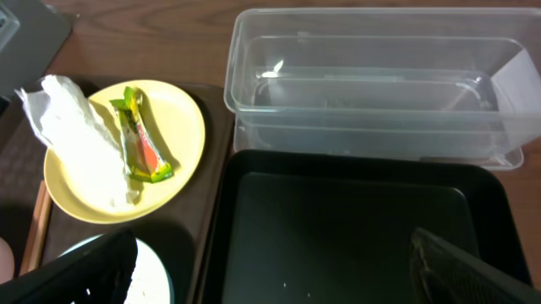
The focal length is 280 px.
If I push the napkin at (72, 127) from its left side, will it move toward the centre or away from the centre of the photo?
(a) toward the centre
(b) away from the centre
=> (a) toward the centre
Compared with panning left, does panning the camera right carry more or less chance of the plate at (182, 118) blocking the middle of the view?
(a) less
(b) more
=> (a) less
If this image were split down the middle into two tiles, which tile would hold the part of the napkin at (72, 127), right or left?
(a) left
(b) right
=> (a) left
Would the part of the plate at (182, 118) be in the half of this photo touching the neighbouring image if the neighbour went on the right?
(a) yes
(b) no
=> (b) no
